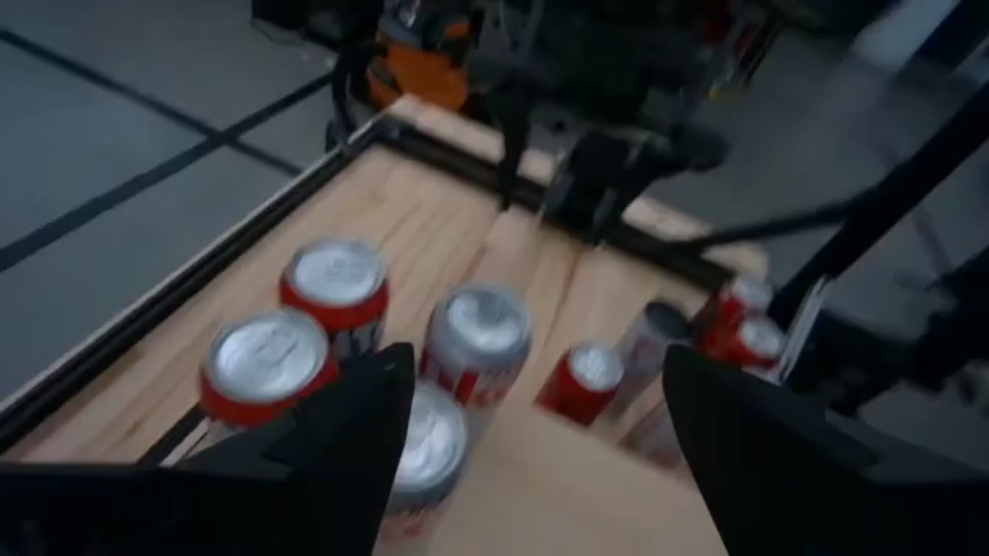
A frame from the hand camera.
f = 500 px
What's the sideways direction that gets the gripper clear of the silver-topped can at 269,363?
right
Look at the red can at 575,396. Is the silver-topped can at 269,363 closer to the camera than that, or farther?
closer
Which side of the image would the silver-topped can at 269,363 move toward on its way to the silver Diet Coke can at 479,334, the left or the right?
right
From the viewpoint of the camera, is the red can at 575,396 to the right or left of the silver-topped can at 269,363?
right
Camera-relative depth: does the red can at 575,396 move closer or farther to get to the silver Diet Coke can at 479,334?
closer
